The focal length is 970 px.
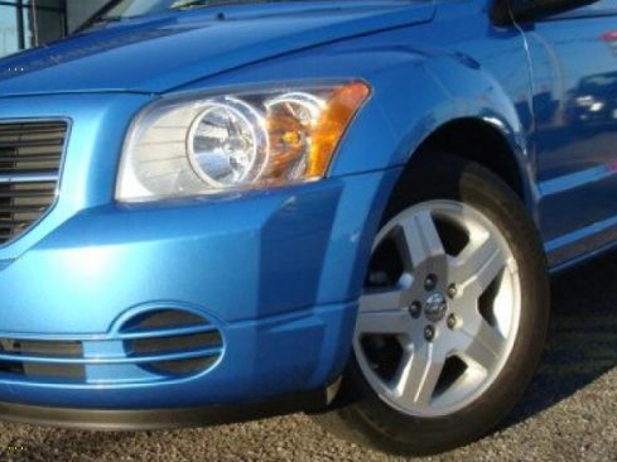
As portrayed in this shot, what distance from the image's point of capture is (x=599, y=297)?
446cm

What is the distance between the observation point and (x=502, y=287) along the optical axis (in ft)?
9.02

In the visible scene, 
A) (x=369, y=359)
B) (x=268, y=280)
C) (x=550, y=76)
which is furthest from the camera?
(x=550, y=76)

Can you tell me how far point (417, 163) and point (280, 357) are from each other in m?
0.68

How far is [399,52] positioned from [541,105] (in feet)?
2.55

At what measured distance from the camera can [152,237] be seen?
2022 millimetres

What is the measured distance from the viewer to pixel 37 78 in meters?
2.34

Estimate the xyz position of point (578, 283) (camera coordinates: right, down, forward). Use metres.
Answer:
(1.31, 0.25, 4.79)

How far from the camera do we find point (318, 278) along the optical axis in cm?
216

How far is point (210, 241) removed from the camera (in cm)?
203

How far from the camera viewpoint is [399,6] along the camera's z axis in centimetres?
281

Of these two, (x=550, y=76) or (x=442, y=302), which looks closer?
(x=442, y=302)

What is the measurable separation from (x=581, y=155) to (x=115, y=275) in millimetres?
1917

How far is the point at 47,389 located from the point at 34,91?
2.29ft

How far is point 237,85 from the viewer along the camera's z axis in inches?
86.9

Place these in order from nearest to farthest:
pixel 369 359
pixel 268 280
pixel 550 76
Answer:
pixel 268 280
pixel 369 359
pixel 550 76

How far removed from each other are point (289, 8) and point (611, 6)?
157 cm

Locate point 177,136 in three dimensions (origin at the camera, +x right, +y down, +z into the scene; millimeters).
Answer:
(-294, -211, 2150)

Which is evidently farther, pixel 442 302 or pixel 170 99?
pixel 442 302

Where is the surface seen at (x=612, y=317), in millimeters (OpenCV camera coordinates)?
(1251, 354, 4073)

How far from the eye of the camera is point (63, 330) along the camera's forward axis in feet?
6.72

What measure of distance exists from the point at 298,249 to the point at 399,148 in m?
0.40
